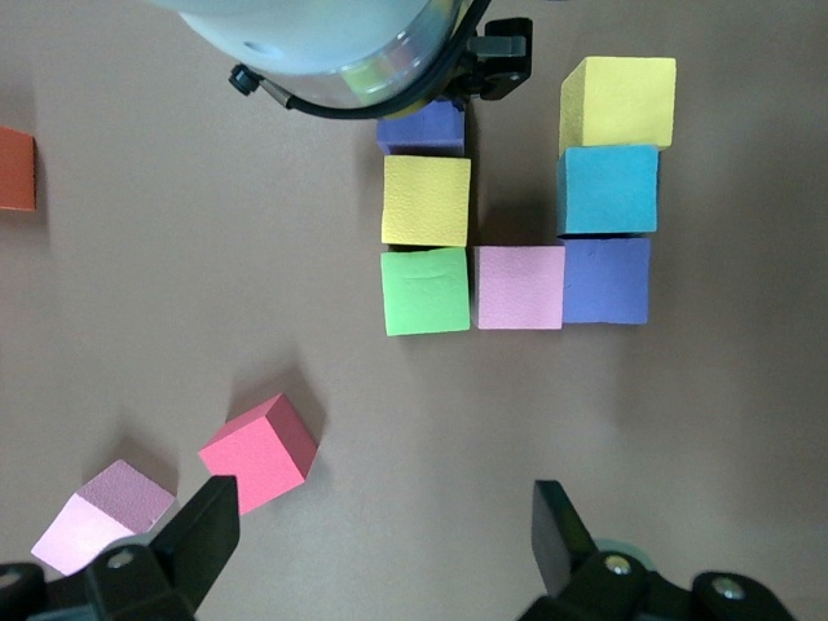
Query: In which direction and by how much should the end effector translate sideways to align with the yellow block located at column 616, row 100 in metres? A rough figure will do.
Result: 0.15 m right
Query: Estimate how much forward motion is left before the fingertips come level with the green block located at column 423, row 283. In metres, please. A rough figure will do.
Result: 0.20 m
Query: depth of the light blue block located at column 608, row 184
In metres, please. A rough figure will do.
Result: 0.35 m
Query: I'm aiming for the green block located at column 423, row 283: left or right from here?
Result: right
Query: how to center the jaws on the light blue block located at column 608, row 184? left or right, up or down, how much
In metres, please. A rough figure will do.
Result: 0.14 m right, then 0.14 m up
Query: Does the end effector need a leftward or rightward shift to align with the red block located at column 265, row 446?
Result: left
Query: With 0.34 m more along my pointing direction, would I still be short of the red block located at column 265, row 446? (yes/no)
Result: no
Query: Still short of the yellow block located at column 616, row 100 after the jaws advance 0.1 m straight ahead? (yes/no)
Result: yes
